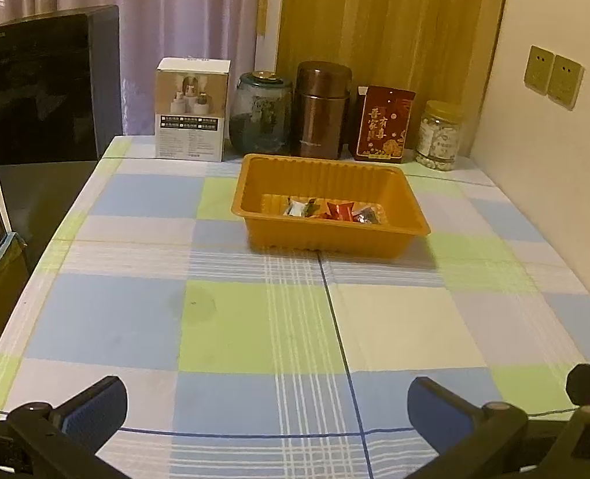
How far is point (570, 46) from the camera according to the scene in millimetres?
639

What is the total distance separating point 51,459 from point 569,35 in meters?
0.919

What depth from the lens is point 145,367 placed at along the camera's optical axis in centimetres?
40.9

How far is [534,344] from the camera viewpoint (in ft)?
1.651

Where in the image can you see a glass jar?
(264,112)

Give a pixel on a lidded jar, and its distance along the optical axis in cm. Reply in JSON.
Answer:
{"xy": [440, 137], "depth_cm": 89.7}

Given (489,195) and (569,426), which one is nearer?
(569,426)

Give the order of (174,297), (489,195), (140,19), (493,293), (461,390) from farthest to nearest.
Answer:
1. (140,19)
2. (489,195)
3. (493,293)
4. (174,297)
5. (461,390)

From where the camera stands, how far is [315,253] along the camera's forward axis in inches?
24.46

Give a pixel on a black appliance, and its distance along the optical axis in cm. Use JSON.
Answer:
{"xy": [48, 84], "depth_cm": 86.6}

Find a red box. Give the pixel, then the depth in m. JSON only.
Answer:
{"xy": [384, 124], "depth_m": 0.873}

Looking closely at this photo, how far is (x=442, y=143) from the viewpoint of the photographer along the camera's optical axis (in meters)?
0.903

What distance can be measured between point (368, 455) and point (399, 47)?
2.714 feet

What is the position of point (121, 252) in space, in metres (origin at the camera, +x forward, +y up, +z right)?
(0.563, -0.016, -0.239)

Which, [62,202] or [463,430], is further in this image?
[62,202]

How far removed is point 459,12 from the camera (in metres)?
0.833

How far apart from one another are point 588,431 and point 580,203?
745 millimetres

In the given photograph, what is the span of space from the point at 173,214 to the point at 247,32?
116.6 centimetres

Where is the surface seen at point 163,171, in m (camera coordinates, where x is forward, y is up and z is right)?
(0.779, 0.131, -0.244)

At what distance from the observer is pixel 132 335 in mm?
443

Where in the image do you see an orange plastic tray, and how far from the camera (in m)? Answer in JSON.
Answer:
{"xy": [401, 202], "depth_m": 0.679}

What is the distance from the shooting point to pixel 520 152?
83.5 cm

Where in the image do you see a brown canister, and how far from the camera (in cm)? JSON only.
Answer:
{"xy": [323, 110], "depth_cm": 83.8}
